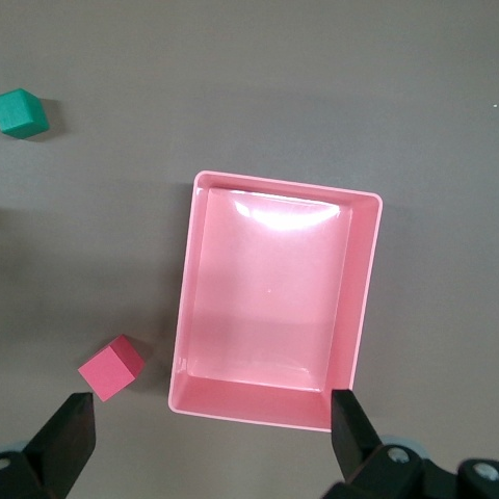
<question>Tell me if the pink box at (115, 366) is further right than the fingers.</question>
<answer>No</answer>
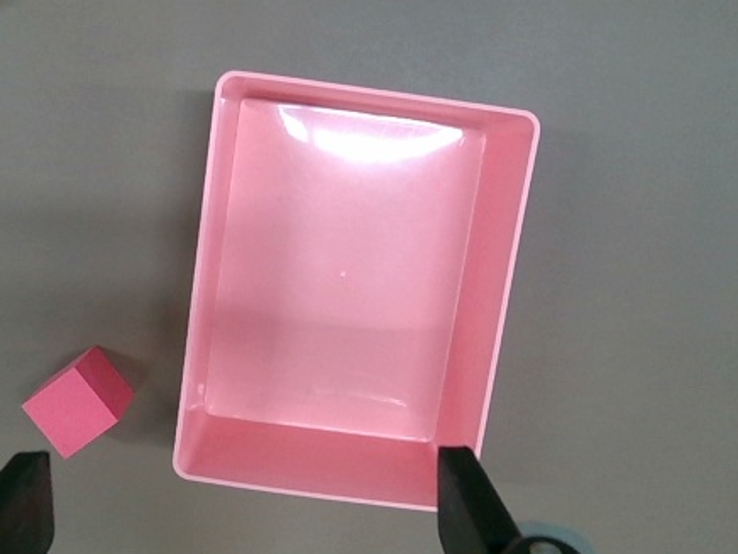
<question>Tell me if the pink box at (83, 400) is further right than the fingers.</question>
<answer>No</answer>
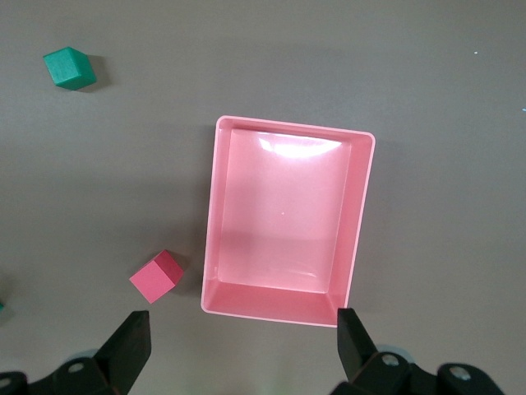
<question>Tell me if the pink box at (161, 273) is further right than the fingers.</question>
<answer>No</answer>
